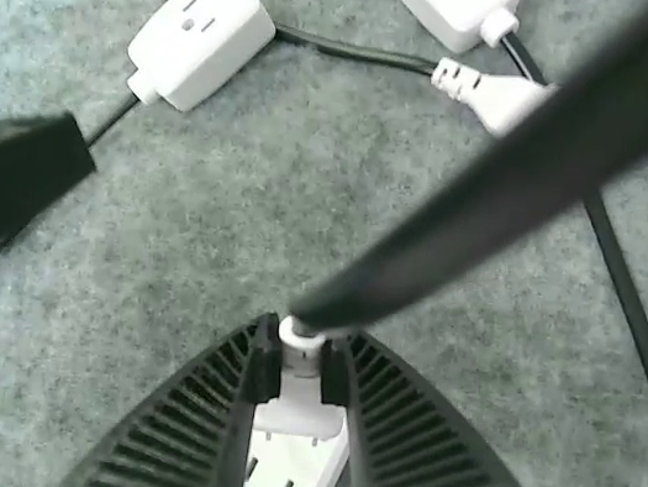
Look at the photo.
How far does the white plug at x=489, y=88 lie from the point of view of this shot?
A. 17.9 cm
B. 34.7 cm
A.
Relative to the camera, is the spot at pixel x=540, y=382 nearer than the spot at pixel x=207, y=224?
A. Yes
B. No
A.
the depth at the spot at pixel x=51, y=413?
A. 19.5 cm
B. 11.1 cm
C. 6.4 cm
D. 34.1 cm
A.
What's the front-to-back distance from the spot at pixel x=523, y=251 to the spot at pixel x=67, y=270, relative to the camera?
A. 5.3 cm
B. 1.8 cm
C. 3.1 cm
C.
Checking: how far is the spot at pixel x=531, y=378 from my camera right now?
A. 39.8 cm
B. 25.9 cm
C. 11.0 cm
D. 16.9 cm
D.
Checking: how far is the white plug at x=489, y=88 from the spot at pixel x=531, y=378?
A. 16.7 cm
B. 9.1 cm
B.
The spot at pixel x=237, y=41 — depth?
A. 19.9 cm
B. 9.9 cm
A.
Taking depth into account, what's the distance between the spot at pixel x=51, y=413 and the spot at pixel x=540, y=382?
A. 16.2 cm
B. 7.6 cm
A.
